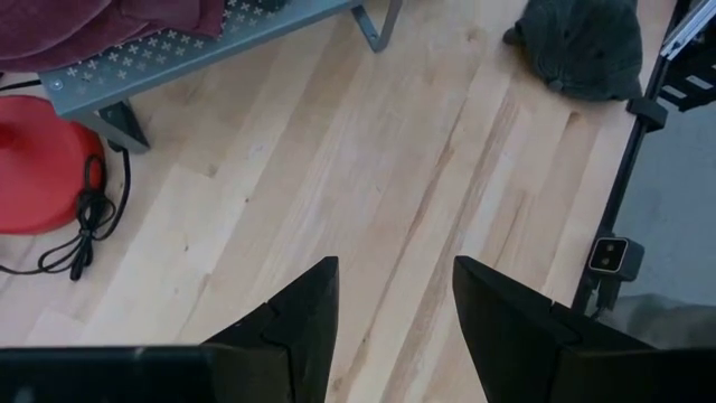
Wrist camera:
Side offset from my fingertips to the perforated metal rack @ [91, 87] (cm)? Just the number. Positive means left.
+22.6
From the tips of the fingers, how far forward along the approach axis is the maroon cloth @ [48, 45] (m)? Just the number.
0.187
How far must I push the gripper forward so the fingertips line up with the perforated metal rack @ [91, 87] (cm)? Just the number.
20.2
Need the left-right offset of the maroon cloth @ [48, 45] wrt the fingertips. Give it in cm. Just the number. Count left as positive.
+23.8
